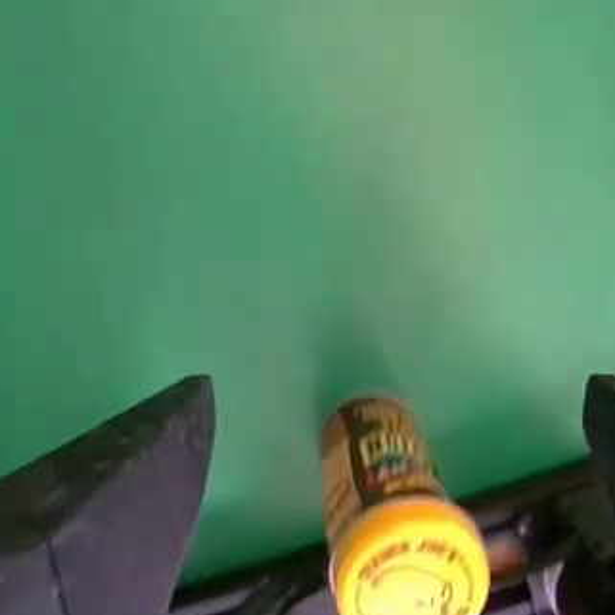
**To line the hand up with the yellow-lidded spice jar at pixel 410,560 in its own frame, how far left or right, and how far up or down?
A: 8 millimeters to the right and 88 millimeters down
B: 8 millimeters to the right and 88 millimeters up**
A: 8 millimeters to the right and 88 millimeters down

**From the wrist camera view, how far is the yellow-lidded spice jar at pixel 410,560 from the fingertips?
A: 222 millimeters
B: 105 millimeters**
B: 105 millimeters

